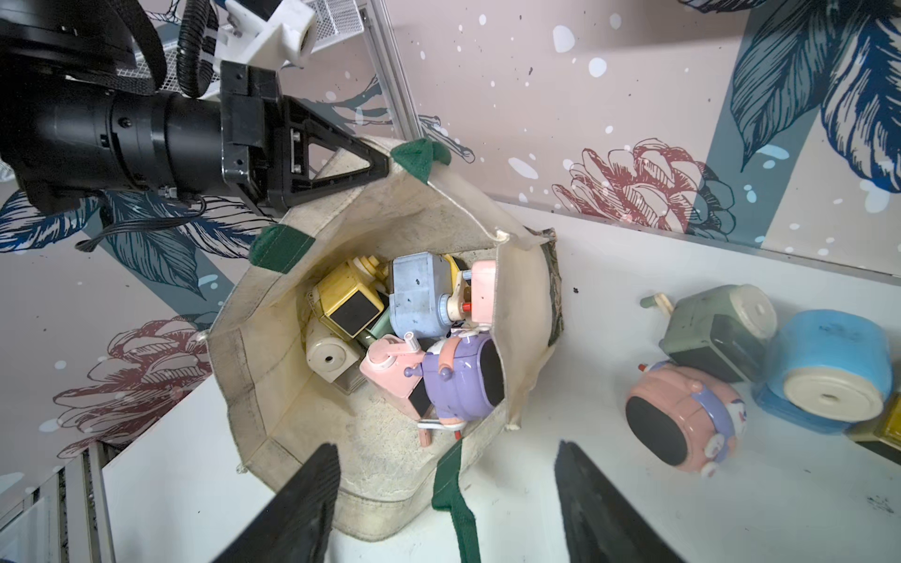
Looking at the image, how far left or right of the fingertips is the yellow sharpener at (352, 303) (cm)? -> left: 10.7cm
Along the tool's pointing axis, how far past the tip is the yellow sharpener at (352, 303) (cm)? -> 23.5cm
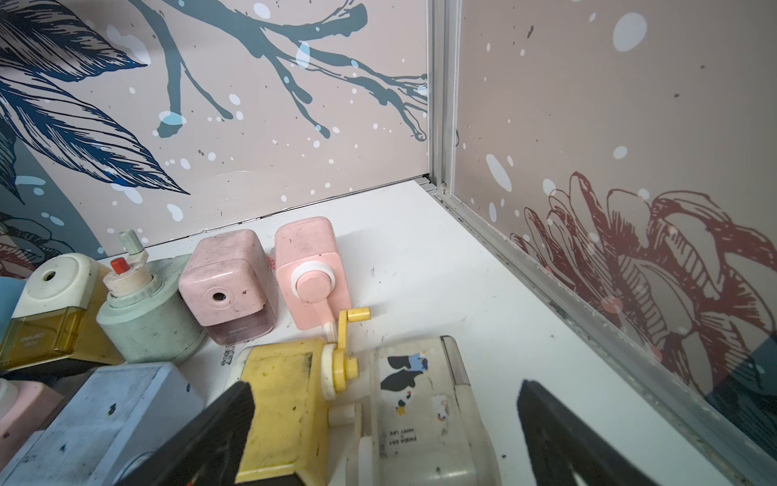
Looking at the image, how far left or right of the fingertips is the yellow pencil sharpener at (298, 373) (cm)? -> left: 5.8cm
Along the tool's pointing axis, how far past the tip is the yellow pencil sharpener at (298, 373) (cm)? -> 5.9cm
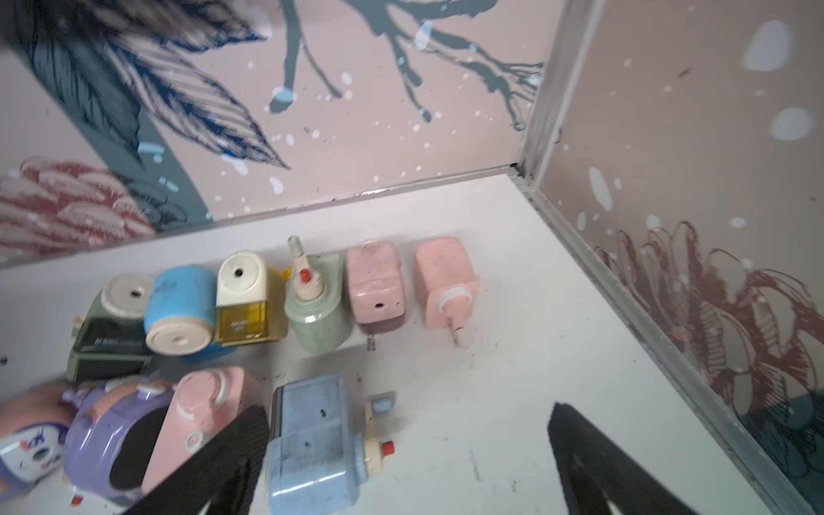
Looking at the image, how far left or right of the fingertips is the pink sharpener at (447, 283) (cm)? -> right: 3.5cm
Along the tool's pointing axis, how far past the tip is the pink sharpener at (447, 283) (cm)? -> 17.6cm
